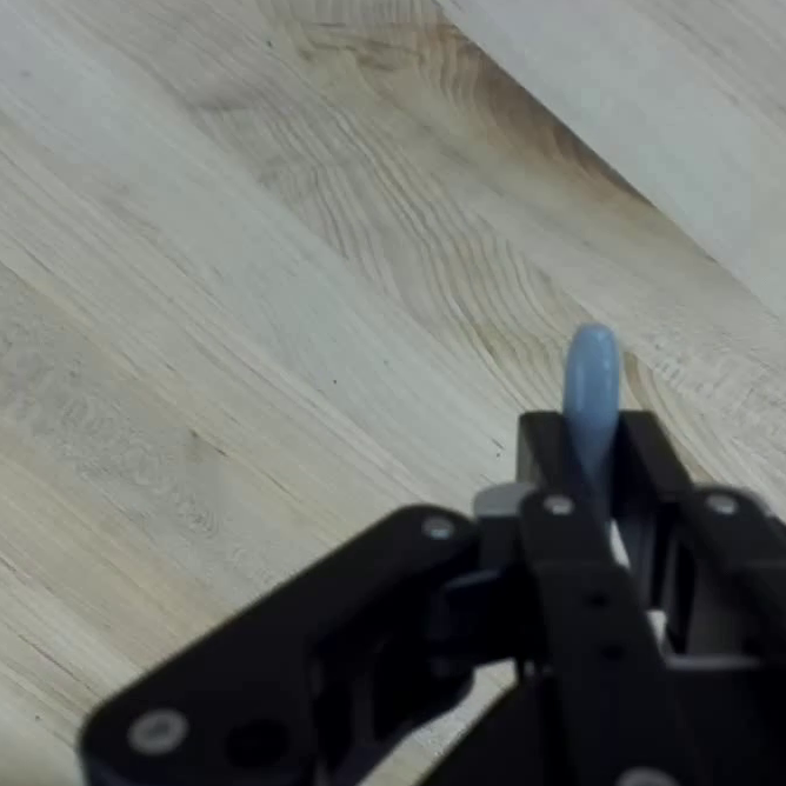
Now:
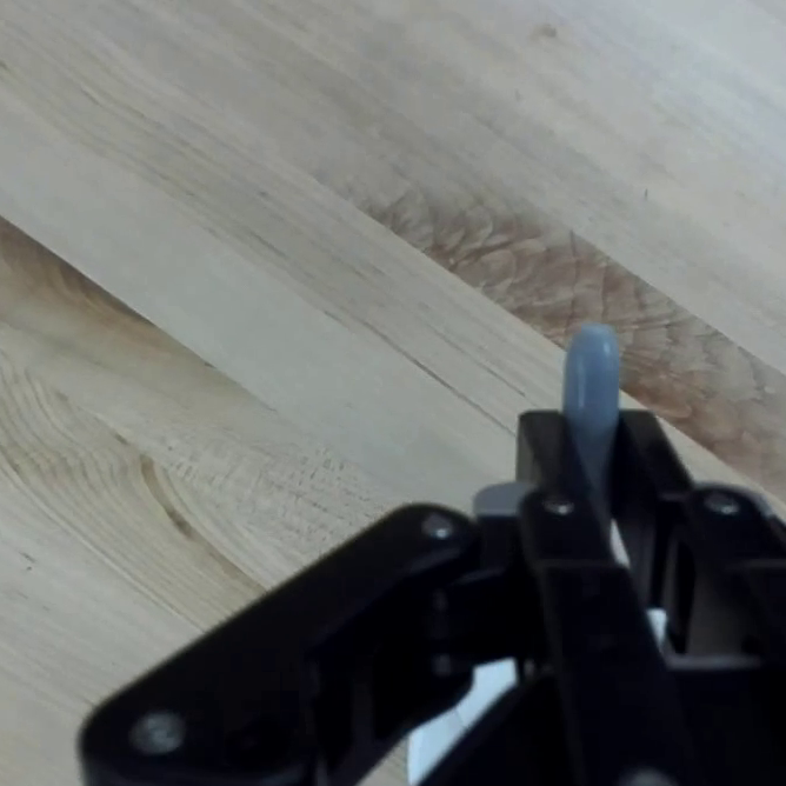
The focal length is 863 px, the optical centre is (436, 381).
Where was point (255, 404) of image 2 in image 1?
[758, 309]
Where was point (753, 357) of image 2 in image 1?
out of view
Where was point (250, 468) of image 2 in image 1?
[742, 380]
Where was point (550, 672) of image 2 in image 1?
on the gripper
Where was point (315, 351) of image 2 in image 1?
out of view
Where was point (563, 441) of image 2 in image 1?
on the gripper
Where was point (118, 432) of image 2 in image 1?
[602, 323]
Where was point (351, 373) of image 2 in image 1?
out of view
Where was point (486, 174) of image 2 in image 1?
out of view
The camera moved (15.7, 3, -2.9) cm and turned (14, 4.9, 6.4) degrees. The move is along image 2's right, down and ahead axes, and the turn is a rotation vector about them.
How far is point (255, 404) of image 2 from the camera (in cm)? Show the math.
Same point in image 1: (758, 309)
Lens distortion: small
With the camera's turn undone = (758, 309) rotated by (-14, -4.9, -6.4) degrees = (679, 489)
Parallax in x = 679 - 255 = 424 px
Pixels from centre = 679 - 436 = 243 px
Depth = (focal length * move right - pixels from centre * move ahead) / parallax = (863 * 15.7 - 243 * (-2.9)) / 424 = (13549.1 - (-704.7)) / 424 = 14253.8 / 424 = 33.6 cm
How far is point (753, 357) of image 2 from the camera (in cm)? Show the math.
Same point in image 1: out of view, so can't triangulate
Depth ≈ 34.6 cm
